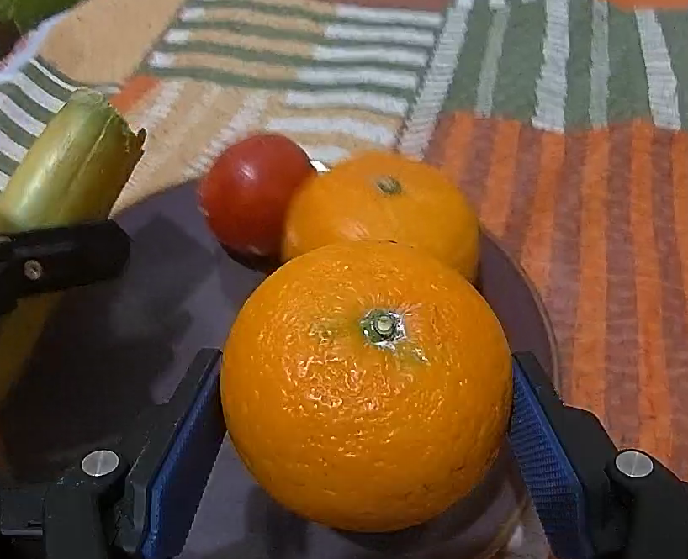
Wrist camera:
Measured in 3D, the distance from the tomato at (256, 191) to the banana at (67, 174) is 7.1 centimetres.
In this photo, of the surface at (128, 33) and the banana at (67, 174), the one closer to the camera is the banana at (67, 174).
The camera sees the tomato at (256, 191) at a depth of 18.9 centimetres.
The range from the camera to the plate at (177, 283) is 20.2 centimetres.
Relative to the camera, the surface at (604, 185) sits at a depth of 20.8 centimetres.
